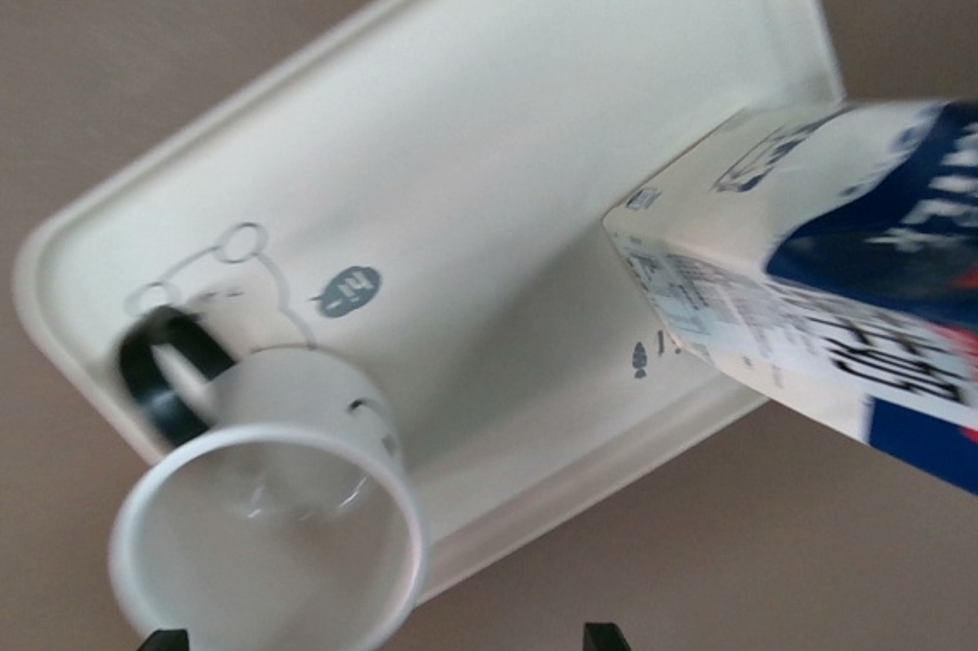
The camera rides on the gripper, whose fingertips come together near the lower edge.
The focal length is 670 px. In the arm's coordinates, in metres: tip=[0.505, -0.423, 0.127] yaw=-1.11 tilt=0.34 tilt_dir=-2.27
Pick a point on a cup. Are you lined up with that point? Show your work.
Cup: pixel (268, 541)
Where the gripper would land: (364, 413)
Offset right in the image ≈ -0.044 m
Offset up in the image ≈ -0.044 m
Image right, in the arm's axes = (cos(yaw), sin(yaw)) = (cos(-1.11), sin(-1.11)) = (0.445, -0.896)
Image up, in the arm's axes = (-sin(yaw), cos(yaw)) = (0.896, 0.445)
Move = offset right · image right + offset up · image up = -0.044 · (0.445, -0.896) + (-0.044) · (0.896, 0.445) = (-0.059, 0.020) m
Goal = tip + move = (0.505, -0.423) + (-0.059, 0.020) = (0.446, -0.403) m
Length of the move = √((-0.059)² + 0.020²) = 0.062 m
Lined up (within 0.02 m)? 0.062 ≥ 0.02, so no
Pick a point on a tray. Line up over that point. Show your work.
Tray: pixel (391, 203)
Where the gripper would land: (364, 413)
Offset right in the image ≈ 0.015 m
Offset up in the image ≈ 0.087 m
Image right, in the arm's axes = (cos(yaw), sin(yaw)) = (cos(-1.11), sin(-1.11)) = (0.445, -0.896)
Image up, in the arm's axes = (-sin(yaw), cos(yaw)) = (0.896, 0.445)
Move = offset right · image right + offset up · image up = 0.015 · (0.445, -0.896) + 0.087 · (0.896, 0.445) = (0.085, 0.025) m
Goal = tip + move = (0.505, -0.423) + (0.085, 0.025) = (0.590, -0.398) m
Length of the move = √(0.085² + 0.025²) = 0.089 m
Lined up before the move (within 0.02 m)? 0.089 ≥ 0.02, so no
